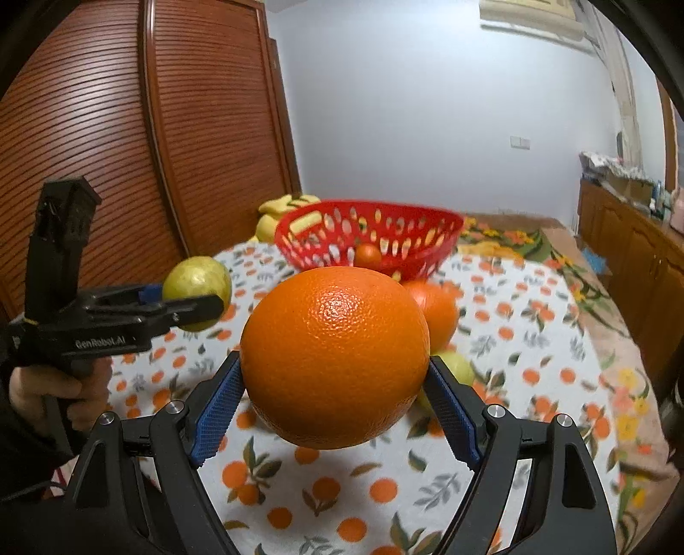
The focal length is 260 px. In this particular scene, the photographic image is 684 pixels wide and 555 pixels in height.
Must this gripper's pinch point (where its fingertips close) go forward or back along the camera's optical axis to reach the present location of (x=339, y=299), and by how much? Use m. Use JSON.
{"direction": "back", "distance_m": 0.034}

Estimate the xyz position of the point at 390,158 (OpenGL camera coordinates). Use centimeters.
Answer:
(45.7, 103.3, -198.4)

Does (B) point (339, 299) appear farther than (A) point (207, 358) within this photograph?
No

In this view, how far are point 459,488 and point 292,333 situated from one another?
0.179 metres

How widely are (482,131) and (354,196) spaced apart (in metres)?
1.275

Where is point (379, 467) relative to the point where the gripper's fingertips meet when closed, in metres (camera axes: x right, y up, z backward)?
(0.033, -0.106, -0.036)

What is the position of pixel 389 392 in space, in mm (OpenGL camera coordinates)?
(19, -39, -87)

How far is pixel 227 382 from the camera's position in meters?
0.090

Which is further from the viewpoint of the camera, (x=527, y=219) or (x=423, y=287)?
(x=527, y=219)

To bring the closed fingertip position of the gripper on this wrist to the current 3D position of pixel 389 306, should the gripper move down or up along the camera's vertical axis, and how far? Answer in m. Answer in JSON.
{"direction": "up", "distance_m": 0.028}

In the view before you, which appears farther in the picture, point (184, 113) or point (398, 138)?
point (398, 138)

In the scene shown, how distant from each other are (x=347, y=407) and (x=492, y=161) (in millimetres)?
2226

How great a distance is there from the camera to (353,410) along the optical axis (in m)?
0.083

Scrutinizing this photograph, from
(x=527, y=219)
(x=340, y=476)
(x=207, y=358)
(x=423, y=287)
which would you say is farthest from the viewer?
(x=527, y=219)

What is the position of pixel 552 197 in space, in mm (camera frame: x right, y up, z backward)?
(1797, 709, -1530)

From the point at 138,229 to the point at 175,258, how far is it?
0.195 metres

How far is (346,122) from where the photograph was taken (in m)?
1.934

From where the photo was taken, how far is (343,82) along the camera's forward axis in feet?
5.670

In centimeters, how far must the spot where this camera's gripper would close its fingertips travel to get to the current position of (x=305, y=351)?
4.7

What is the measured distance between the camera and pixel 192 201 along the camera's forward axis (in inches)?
33.14

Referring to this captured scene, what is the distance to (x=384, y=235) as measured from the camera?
431 mm

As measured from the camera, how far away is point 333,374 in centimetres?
8.3

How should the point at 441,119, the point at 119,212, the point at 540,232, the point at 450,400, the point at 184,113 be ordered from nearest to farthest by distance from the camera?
the point at 450,400 → the point at 119,212 → the point at 184,113 → the point at 540,232 → the point at 441,119

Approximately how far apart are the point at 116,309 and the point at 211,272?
0.082 metres

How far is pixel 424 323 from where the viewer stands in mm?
107

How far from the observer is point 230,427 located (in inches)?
8.19

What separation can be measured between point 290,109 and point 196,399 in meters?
2.575
